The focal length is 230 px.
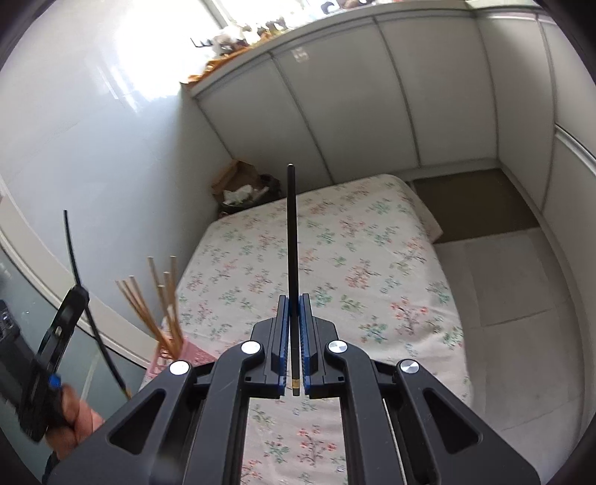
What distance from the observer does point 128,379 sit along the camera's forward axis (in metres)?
0.38

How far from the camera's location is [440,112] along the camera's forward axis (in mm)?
632

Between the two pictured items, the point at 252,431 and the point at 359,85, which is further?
the point at 359,85

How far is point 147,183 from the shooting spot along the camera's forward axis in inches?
24.35

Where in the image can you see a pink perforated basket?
(168, 358)

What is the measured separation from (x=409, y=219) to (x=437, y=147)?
62.8cm

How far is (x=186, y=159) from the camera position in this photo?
2.539ft

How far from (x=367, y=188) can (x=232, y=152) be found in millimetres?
754

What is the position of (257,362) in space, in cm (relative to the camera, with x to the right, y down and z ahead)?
(-1.3, 4.1, 7.5)

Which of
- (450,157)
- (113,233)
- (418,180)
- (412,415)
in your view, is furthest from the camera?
(418,180)

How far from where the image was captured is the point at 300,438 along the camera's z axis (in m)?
0.22

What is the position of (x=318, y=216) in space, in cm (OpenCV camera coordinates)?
(5.4, -6.8, 51.3)

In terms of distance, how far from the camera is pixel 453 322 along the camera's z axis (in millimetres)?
253

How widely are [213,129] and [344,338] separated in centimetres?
100.7

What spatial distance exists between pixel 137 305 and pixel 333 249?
366mm

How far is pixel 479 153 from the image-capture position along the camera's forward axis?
68.7 centimetres

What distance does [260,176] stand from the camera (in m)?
0.91

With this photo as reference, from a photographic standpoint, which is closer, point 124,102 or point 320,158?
point 124,102
